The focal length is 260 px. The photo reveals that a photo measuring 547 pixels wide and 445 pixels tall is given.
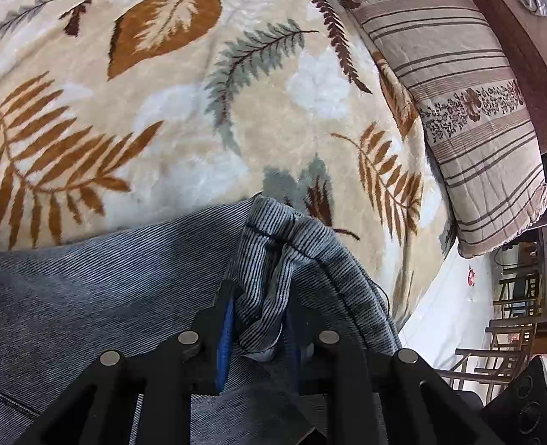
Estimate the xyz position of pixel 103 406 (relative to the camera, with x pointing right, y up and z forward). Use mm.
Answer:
(-42, -47, 44)

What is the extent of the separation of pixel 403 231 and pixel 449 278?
1.249 m

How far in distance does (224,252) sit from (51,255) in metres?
0.096

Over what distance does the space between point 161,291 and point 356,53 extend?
418mm

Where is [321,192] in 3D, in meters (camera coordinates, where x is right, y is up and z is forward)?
(0.044, 0.027, 0.237)

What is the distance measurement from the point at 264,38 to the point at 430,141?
11.47 inches

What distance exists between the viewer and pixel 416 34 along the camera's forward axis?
12.16 inches

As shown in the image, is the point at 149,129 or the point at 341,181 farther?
the point at 341,181

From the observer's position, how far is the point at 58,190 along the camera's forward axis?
0.130m

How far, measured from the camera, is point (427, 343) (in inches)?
40.12

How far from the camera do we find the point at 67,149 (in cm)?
13.6

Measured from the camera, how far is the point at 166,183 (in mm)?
163

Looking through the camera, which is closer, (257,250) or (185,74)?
(257,250)

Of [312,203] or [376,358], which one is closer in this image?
[376,358]

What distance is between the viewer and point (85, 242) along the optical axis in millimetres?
108

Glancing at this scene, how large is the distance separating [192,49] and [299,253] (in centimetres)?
21.9

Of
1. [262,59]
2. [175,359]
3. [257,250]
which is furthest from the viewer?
[262,59]

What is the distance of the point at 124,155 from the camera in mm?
156

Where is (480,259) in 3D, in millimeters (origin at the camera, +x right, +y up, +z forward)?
(1630, -287, 1566)

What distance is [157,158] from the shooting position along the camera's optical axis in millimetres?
165

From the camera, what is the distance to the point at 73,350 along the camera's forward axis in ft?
0.325

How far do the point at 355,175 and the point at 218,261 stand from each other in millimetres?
187

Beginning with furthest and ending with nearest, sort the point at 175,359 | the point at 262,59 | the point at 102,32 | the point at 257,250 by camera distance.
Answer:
the point at 262,59 > the point at 102,32 > the point at 257,250 > the point at 175,359
